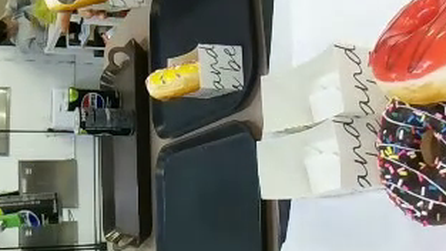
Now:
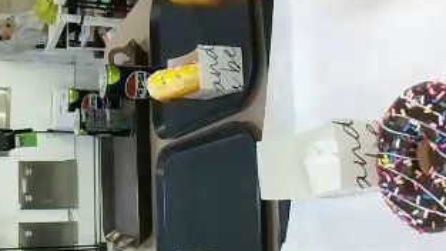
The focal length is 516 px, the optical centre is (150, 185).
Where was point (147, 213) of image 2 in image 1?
[147, 212]
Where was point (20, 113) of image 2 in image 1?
[20, 112]
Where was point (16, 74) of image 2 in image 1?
[16, 74]
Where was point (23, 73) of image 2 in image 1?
[23, 72]
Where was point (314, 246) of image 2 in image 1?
[314, 245]
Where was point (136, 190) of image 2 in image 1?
[135, 189]
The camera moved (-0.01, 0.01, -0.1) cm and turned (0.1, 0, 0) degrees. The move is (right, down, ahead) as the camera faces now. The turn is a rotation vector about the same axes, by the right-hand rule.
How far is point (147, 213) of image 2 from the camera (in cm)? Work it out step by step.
In image 1: (147, 212)
Lens distortion: small
With the camera's turn undone = (147, 212) rotated by (-0.1, 0, 0) degrees = (147, 213)
Parallax in x = 147 − 147 = 0 px, too small to triangulate
Depth by eye ≈ 89.8 cm
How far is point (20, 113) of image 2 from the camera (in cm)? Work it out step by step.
In image 1: (20, 112)
Lens distortion: small
With the camera's turn undone = (20, 112) rotated by (-0.1, 0, 0) degrees = (20, 113)
Parallax in x = 20 − 20 = 0 px, too small to triangulate
Depth by eye ≈ 352.6 cm
